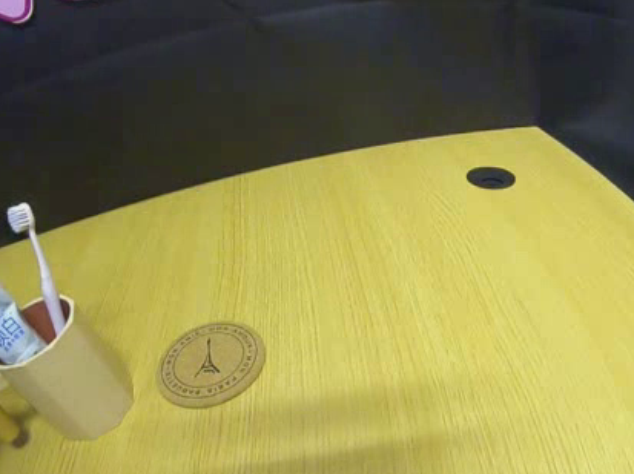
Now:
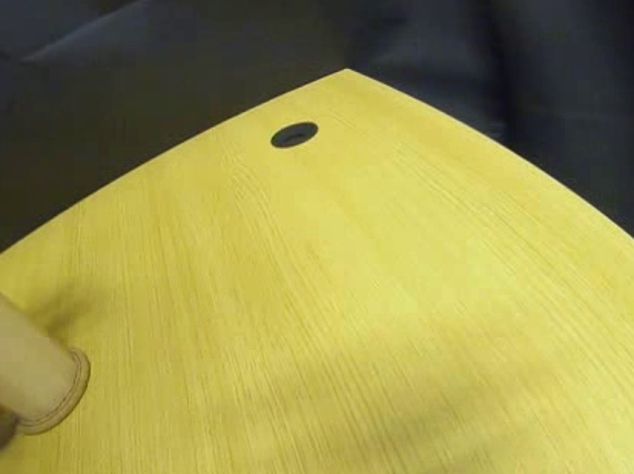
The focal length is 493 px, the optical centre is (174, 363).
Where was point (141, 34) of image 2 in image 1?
[374, 33]
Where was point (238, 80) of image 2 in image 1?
[441, 105]
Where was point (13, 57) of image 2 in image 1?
[244, 12]
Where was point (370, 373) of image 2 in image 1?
[563, 421]
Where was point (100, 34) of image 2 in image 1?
[336, 19]
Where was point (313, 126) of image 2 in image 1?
[509, 174]
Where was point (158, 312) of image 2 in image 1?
[351, 308]
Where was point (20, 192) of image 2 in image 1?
[194, 147]
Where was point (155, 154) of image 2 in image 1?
[339, 149]
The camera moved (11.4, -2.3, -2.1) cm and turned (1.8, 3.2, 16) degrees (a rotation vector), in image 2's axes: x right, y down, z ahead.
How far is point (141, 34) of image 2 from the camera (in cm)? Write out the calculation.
In image 1: (374, 33)
Lens distortion: too large to triangulate
Estimated depth ≈ 44.0 cm
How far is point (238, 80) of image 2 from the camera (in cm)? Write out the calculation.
In image 1: (441, 105)
Lens distortion: too large to triangulate
Estimated depth ≈ 51.9 cm
